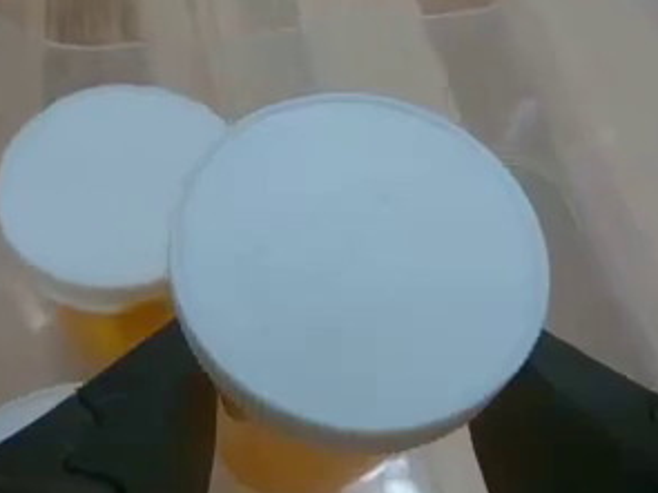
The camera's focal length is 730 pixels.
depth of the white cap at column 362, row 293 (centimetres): 8
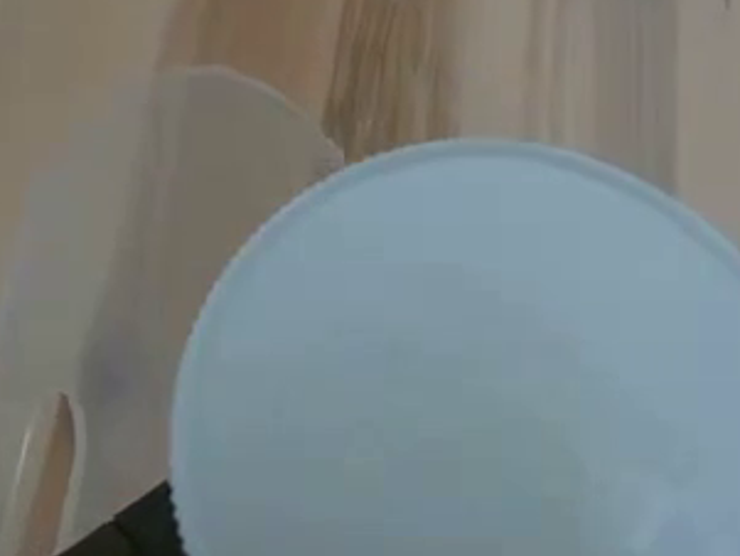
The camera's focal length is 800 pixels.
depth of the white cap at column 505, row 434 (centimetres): 6
